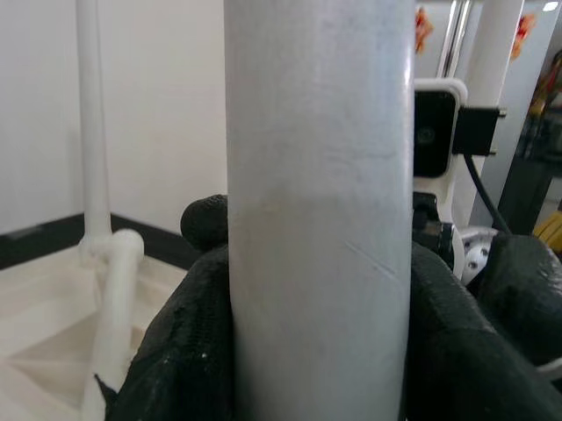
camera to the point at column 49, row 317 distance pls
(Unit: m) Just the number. 0.435
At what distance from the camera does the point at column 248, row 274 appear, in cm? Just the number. 6.2
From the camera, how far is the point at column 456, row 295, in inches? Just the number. 2.5
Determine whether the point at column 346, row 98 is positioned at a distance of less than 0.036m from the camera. no
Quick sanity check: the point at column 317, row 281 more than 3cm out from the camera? yes
